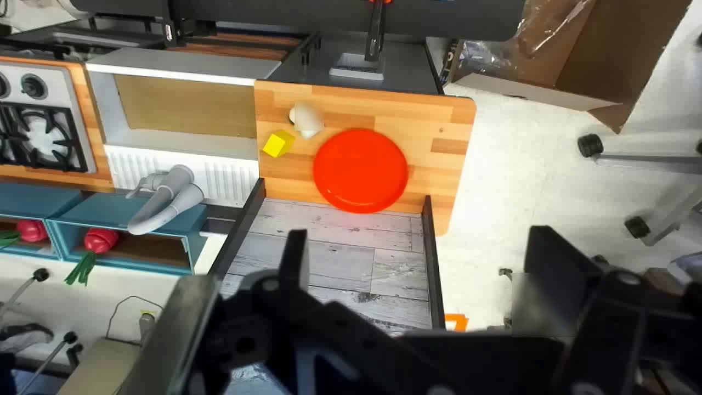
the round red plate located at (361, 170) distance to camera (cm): 77.4
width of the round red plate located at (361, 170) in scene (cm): 18.5
